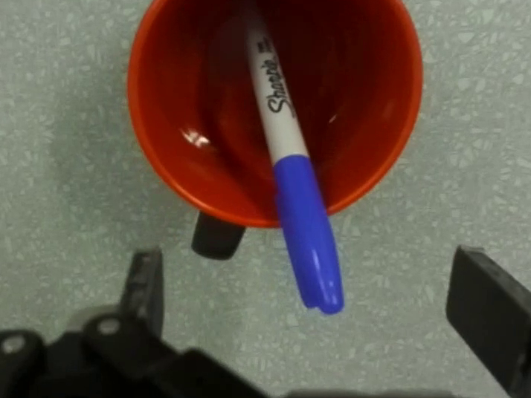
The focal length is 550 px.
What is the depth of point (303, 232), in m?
0.164
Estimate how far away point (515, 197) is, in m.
0.257
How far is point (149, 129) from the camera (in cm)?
18.0
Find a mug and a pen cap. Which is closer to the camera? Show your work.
Mug: at (184, 111), depth ≈ 22.5 cm
Pen cap: at (307, 229), depth ≈ 16.4 cm
Compare the depths: 16.4 < 22.5
Closer to the camera: pen cap
